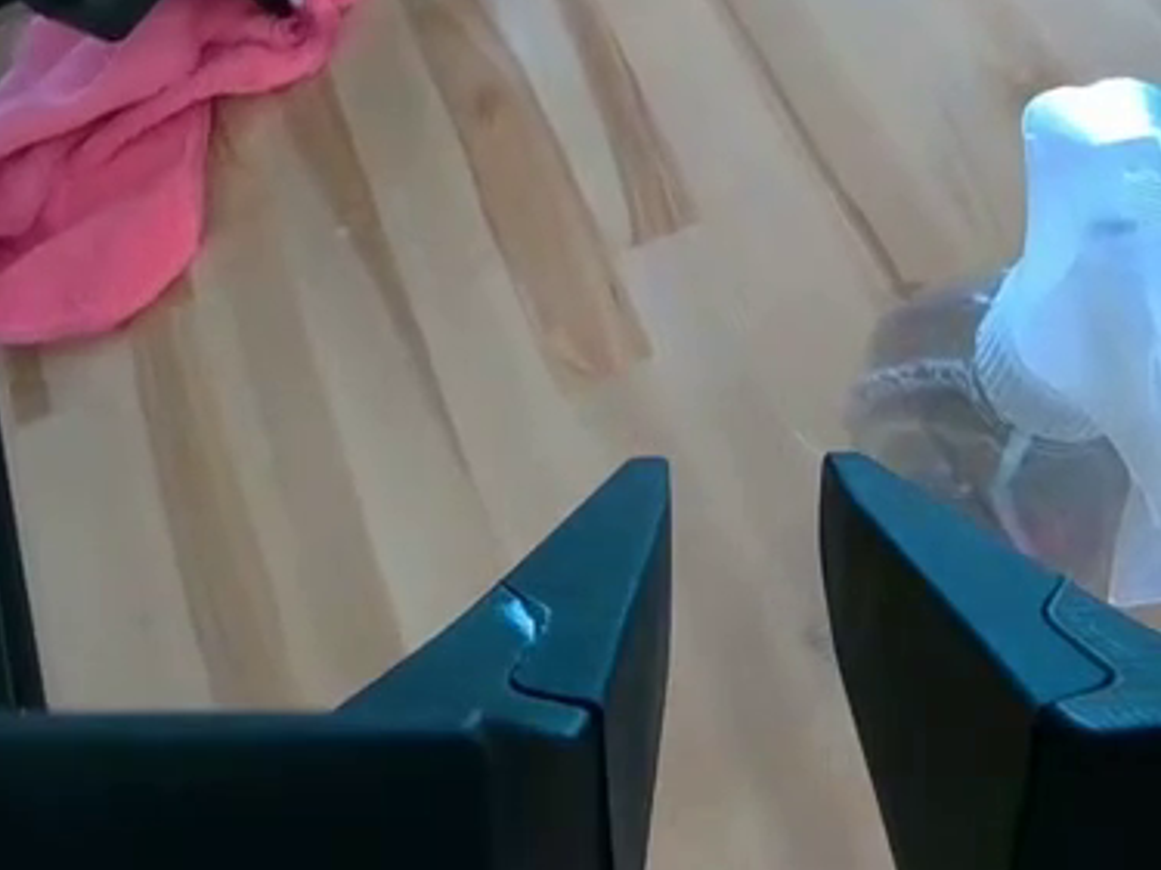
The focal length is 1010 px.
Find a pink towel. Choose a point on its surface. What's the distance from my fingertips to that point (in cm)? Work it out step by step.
Where the fingertips would meet: at (773, 511), depth ≈ 10.9 cm
Pink towel: at (54, 202), depth ≈ 45.6 cm
Forward = object depth - fingertip depth = 45.6 - 10.9 = 34.7 cm
Right of the fingertips ≈ -29.3 cm
Down from the fingertips ≈ -8.1 cm
Distance = √(forward² + right² + down²) = √(34.7² + (-29.3)² + (-8.1)²) = 46.1 cm
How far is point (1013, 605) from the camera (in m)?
0.072
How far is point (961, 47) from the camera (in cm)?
44.9
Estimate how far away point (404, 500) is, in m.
0.403
